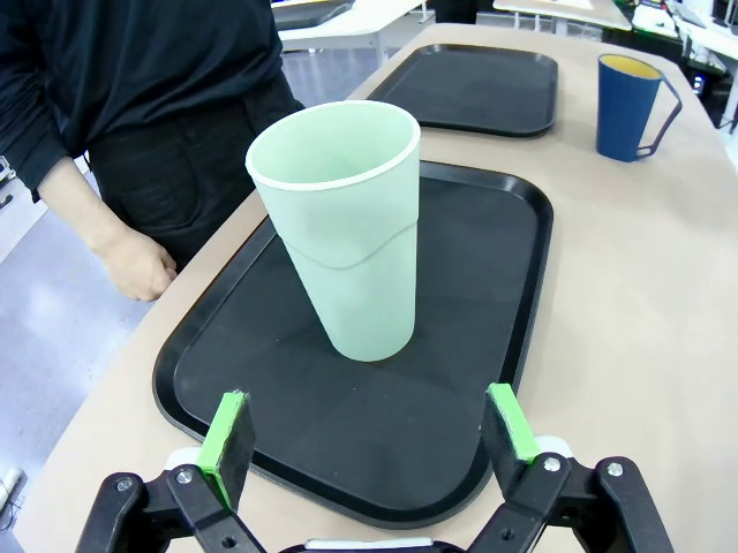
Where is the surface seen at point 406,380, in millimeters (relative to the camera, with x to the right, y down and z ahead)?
(26, 67, 283)

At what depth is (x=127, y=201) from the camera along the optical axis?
47.4cm

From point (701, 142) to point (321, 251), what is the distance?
59.7 cm

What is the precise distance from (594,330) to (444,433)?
143mm

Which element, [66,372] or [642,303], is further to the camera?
[66,372]

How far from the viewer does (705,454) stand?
0.204 metres

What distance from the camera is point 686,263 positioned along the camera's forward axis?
314mm

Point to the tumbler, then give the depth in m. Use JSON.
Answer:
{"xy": [343, 228], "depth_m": 0.188}

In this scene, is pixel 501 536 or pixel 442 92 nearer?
pixel 501 536

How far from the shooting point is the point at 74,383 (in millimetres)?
1432

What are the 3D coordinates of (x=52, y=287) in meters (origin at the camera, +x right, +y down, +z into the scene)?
(-1.774, 0.022, 1.871)

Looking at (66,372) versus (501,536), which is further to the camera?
(66,372)

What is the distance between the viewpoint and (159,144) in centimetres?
44.4

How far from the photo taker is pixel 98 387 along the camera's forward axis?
0.310 metres

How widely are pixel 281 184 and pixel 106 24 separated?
376 mm

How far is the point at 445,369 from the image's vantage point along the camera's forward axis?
284mm

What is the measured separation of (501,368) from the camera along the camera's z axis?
0.278 metres

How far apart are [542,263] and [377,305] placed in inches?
6.26
